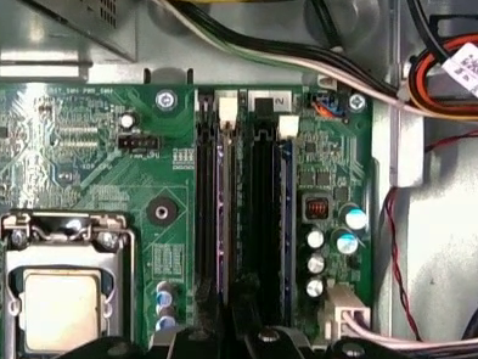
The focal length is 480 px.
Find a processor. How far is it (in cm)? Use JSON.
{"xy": [60, 307], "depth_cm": 18.3}
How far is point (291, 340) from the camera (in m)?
0.102
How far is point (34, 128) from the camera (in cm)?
18.9
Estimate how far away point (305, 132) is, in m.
0.185
